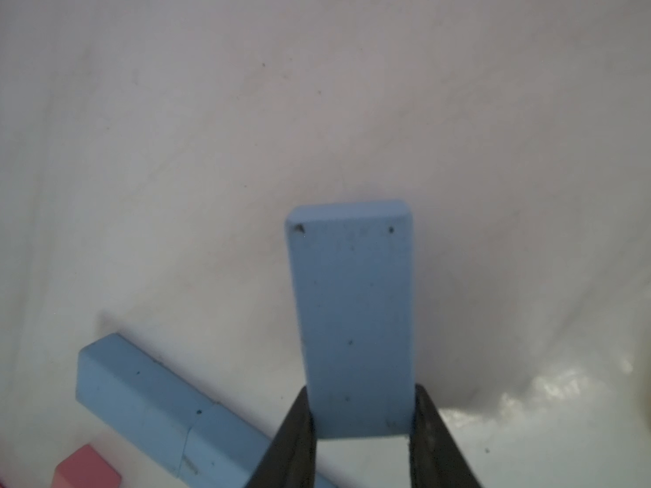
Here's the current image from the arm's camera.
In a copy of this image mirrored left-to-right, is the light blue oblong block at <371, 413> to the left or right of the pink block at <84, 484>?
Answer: left
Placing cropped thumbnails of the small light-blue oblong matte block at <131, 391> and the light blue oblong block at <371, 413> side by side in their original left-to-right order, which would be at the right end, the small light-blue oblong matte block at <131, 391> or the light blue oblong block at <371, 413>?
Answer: the light blue oblong block
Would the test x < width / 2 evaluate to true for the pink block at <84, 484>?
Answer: yes
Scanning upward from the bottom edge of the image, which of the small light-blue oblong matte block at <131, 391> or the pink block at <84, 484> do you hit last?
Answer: the small light-blue oblong matte block
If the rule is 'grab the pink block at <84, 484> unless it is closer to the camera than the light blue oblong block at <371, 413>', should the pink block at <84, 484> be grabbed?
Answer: yes
